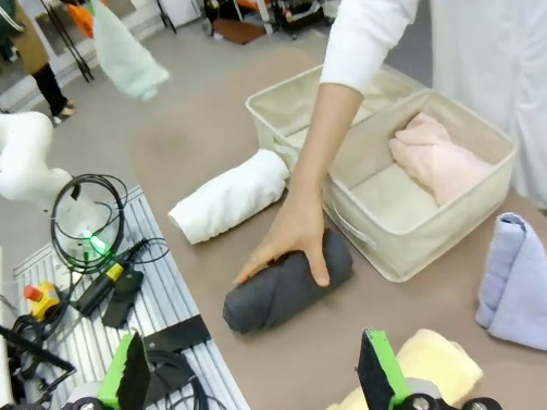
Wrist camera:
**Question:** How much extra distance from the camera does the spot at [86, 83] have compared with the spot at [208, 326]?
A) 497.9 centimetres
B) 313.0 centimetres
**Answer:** B) 313.0 centimetres

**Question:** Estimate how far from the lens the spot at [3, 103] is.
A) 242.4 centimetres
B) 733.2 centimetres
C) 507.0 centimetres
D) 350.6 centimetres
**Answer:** D) 350.6 centimetres

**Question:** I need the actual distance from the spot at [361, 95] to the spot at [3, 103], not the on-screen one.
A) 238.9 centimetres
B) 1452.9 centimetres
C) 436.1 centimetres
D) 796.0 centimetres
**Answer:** C) 436.1 centimetres

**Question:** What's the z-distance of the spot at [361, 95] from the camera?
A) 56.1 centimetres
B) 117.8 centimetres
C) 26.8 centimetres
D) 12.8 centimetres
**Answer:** A) 56.1 centimetres

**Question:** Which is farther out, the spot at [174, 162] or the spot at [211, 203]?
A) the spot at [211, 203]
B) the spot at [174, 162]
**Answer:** B) the spot at [174, 162]

